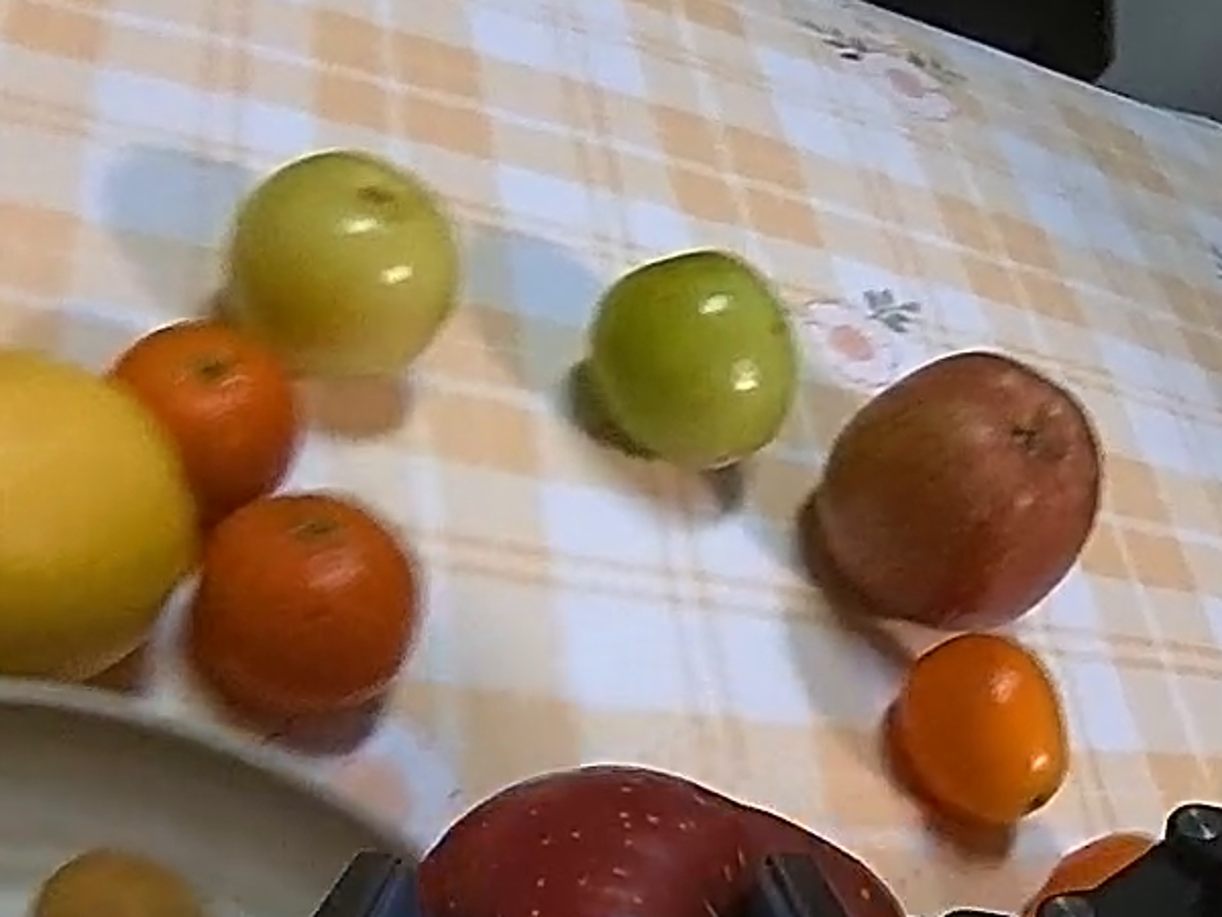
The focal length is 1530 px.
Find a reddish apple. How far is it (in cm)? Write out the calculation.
Pixel: (960, 488)
Edges: (848, 609), (1067, 390)
Size in the image = sqrt((1067 - 848)^2 + (609 - 390)^2) = 310 px
True size: about 7.1 cm
Depth = focal length * true size / size in the image = 1530 * 7.1 / 310 = 35.0 cm
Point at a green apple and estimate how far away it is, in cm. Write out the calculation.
Pixel: (695, 355)
Edges: (663, 463), (726, 250)
Size in the image = sqrt((726 - 663)^2 + (463 - 250)^2) = 222 px
True size: about 4.9 cm
Depth = focal length * true size / size in the image = 1530 * 4.9 / 222 = 33.8 cm
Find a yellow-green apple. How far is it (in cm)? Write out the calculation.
Pixel: (343, 261)
Edges: (249, 195), (438, 334)
Size in the image = sqrt((438 - 249)^2 + (334 - 195)^2) = 235 px
True size: about 4.7 cm
Depth = focal length * true size / size in the image = 1530 * 4.7 / 235 = 30.6 cm
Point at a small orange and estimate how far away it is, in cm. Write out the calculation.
Pixel: (982, 720)
Edges: (914, 661), (1047, 804)
Size in the image = sqrt((1047 - 914)^2 + (804 - 661)^2) = 195 px
True size: about 4.2 cm
Depth = focal length * true size / size in the image = 1530 * 4.2 / 195 = 33.0 cm
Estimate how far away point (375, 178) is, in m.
0.299
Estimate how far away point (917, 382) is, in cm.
33.5
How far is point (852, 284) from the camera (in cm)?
43.1
